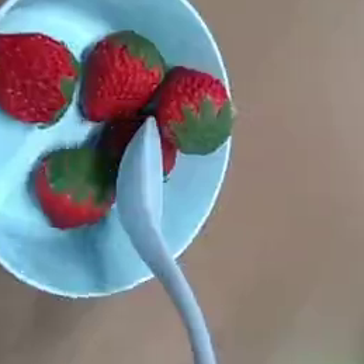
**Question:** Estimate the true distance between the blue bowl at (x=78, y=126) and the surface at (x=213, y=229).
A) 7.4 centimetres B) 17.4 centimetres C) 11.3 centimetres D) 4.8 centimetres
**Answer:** C) 11.3 centimetres

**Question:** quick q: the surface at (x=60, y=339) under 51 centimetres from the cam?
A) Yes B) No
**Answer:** A) Yes

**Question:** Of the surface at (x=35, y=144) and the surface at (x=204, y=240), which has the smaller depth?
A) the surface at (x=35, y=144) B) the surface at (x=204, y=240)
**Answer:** A) the surface at (x=35, y=144)

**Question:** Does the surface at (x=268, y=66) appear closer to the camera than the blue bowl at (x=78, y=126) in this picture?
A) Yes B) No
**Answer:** B) No

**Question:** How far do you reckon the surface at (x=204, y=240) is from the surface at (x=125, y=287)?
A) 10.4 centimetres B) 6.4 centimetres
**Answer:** A) 10.4 centimetres

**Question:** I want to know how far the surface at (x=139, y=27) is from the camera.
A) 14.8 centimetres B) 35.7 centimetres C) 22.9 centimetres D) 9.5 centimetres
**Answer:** C) 22.9 centimetres

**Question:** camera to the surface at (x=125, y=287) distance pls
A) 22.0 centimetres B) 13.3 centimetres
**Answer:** A) 22.0 centimetres

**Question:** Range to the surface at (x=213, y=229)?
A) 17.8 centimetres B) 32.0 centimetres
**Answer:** B) 32.0 centimetres

